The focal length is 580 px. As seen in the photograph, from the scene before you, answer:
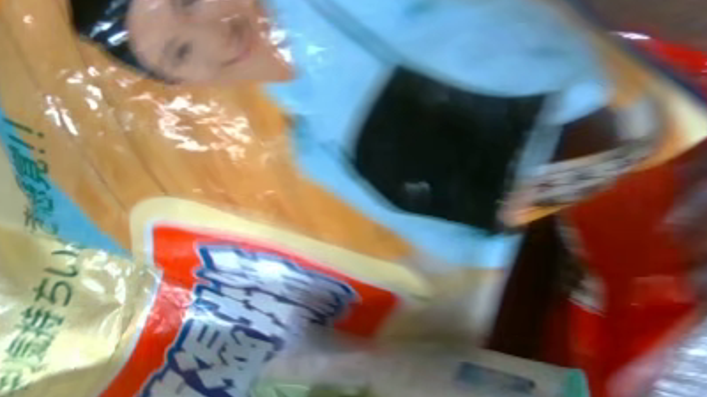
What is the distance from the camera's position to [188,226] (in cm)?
10.7

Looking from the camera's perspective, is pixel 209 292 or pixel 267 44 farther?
pixel 209 292

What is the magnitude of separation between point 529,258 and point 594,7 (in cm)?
6.9

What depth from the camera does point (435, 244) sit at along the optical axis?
101 millimetres

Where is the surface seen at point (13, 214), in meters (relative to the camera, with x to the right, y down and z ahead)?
(-0.073, 0.003, 0.119)

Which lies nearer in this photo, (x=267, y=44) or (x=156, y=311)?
(x=267, y=44)

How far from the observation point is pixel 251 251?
0.350ft

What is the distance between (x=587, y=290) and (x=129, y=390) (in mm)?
100

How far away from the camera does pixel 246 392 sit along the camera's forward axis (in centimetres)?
11.1

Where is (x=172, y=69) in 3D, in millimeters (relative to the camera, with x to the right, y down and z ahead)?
(-30, -21, 94)

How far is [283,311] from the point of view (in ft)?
0.37

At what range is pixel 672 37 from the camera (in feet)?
0.50

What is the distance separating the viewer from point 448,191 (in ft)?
0.32

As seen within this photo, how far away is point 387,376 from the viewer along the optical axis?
10.0cm

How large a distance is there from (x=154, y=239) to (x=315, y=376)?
4.1 centimetres

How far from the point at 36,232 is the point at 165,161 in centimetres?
4.0

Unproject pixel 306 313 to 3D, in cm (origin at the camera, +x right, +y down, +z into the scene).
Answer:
(-0.9, 2.3, 11.2)

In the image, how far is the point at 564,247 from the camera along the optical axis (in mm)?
127

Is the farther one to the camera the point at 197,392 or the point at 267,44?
the point at 197,392

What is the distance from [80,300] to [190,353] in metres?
0.03

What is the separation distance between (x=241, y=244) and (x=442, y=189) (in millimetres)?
38
